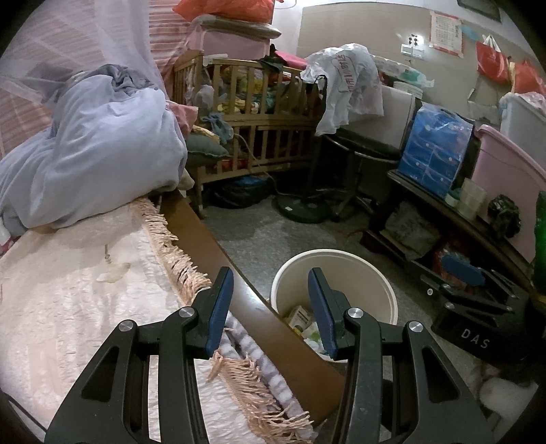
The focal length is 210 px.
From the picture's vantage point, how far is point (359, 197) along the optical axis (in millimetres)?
1271

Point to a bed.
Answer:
[68, 290]

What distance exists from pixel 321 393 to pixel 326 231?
1.017 metres

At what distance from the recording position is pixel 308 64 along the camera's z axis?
81.1 cm

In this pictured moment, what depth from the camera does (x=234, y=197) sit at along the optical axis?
115.2 centimetres

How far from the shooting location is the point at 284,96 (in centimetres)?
99.1

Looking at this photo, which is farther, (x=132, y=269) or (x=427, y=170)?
(x=427, y=170)

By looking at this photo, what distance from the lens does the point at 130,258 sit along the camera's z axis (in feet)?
0.879

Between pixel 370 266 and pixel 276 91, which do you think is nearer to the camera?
pixel 370 266

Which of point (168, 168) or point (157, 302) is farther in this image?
point (168, 168)

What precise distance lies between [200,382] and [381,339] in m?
0.188

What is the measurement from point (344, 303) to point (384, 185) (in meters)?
1.209

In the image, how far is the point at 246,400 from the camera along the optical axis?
143 millimetres

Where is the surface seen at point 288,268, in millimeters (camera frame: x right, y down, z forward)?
(36, 95, 421)

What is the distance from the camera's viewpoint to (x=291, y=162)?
128.1 centimetres

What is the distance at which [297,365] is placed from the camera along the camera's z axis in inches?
7.39

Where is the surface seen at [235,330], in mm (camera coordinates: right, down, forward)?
(-38, 117, 203)

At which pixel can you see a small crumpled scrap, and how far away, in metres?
(114,273), 0.246 metres

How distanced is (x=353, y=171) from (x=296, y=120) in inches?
18.53
